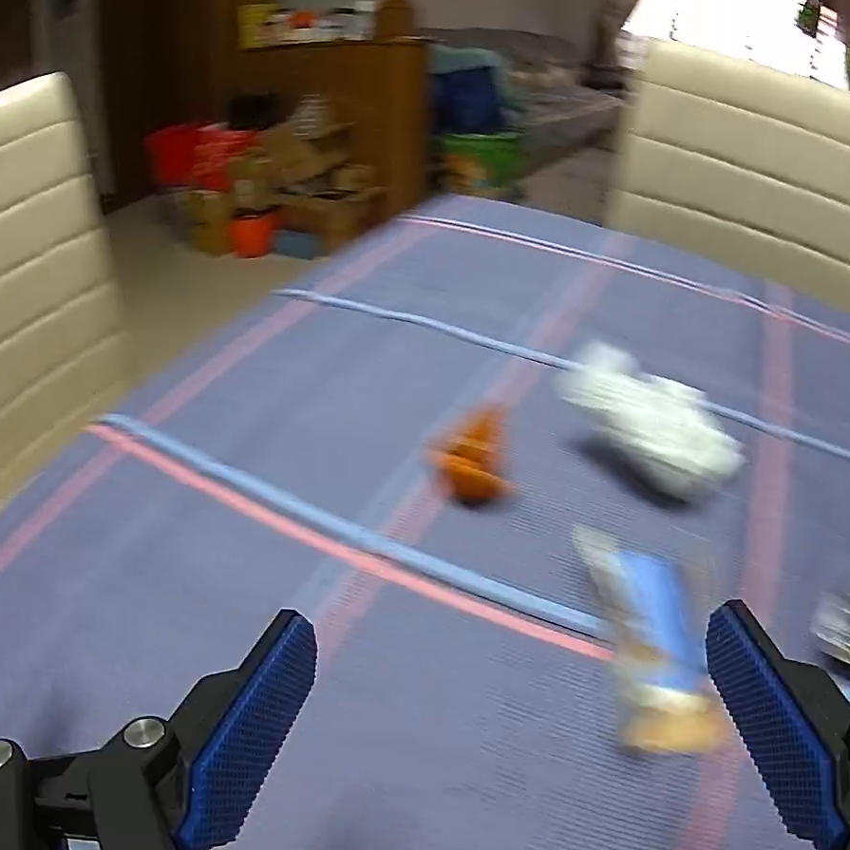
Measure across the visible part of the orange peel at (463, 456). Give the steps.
True span: about 3.2 cm
Edge pixels: (432, 459), (503, 453)
Span in the image = sqrt((503 - 432)^2 + (459 - 453)^2) = 71 px
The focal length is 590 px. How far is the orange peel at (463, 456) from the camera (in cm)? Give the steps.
Distance = focal length * true span / span in the image = 590 * 3.2 / 71 = 26.6 cm
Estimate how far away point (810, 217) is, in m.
0.540
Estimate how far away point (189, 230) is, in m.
2.236
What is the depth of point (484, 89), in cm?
234.2
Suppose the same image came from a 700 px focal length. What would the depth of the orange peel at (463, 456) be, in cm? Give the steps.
Distance = focal length * true span / span in the image = 700 * 3.2 / 71 = 31.5 cm
